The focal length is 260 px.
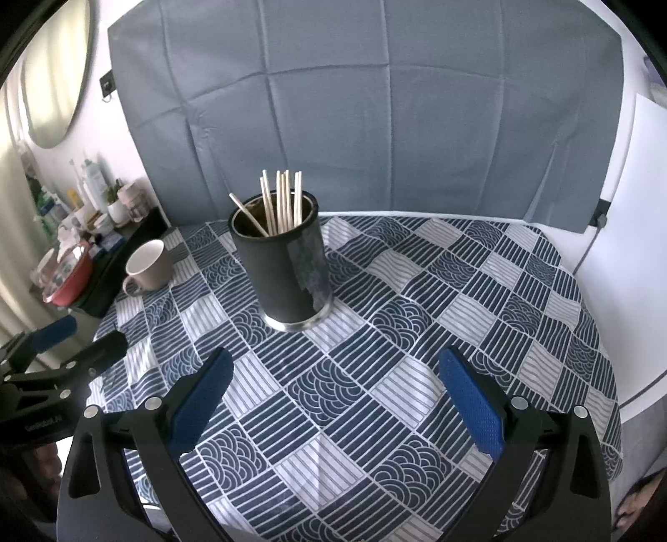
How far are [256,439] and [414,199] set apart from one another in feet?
1.655

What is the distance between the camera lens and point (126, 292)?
14.98 inches

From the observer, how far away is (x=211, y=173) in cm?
48.9

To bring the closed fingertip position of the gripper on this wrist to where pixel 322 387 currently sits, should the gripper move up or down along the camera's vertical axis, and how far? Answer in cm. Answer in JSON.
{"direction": "down", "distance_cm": 10.1}

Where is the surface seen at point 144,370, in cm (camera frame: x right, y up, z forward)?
(-30.7, -15.2, 31.6)

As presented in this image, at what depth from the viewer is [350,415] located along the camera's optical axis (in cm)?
27.1

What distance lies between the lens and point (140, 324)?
381 mm

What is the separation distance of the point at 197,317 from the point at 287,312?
0.175 m

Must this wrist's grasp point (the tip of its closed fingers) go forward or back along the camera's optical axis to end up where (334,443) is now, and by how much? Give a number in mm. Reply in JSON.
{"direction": "forward", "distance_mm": 119}

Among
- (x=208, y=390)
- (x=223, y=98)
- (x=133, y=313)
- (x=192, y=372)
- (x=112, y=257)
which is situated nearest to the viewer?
(x=208, y=390)

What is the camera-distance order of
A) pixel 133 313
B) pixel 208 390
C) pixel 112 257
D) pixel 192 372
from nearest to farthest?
pixel 208 390 → pixel 192 372 → pixel 133 313 → pixel 112 257

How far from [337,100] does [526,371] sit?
520mm

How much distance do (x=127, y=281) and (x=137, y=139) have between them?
13.73 inches

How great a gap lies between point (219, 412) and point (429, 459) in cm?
26.5

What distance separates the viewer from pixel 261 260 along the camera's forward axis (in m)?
0.271

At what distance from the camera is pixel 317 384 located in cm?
30.2

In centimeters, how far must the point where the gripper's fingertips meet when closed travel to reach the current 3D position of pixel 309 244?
17.0

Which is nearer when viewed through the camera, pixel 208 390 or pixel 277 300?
pixel 208 390

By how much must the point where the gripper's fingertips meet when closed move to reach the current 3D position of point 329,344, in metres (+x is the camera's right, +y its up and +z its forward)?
(-0.005, -0.054, 0.211)

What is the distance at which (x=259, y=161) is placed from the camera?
464 millimetres

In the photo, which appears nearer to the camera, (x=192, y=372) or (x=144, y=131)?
(x=192, y=372)

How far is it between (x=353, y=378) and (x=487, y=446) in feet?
0.849

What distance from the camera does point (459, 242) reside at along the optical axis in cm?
46.3

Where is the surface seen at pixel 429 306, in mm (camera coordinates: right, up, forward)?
(146, -45, 368)

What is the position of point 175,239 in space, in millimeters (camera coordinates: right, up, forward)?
(-399, 97, 560)

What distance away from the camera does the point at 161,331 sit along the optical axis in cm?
36.8

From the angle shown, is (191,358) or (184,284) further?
(184,284)
